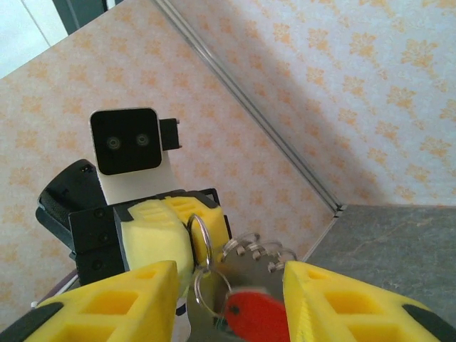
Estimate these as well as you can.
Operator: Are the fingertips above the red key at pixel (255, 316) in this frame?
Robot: yes
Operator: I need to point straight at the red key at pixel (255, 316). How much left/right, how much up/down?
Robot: 0.8 centimetres to the right; 1.9 centimetres down
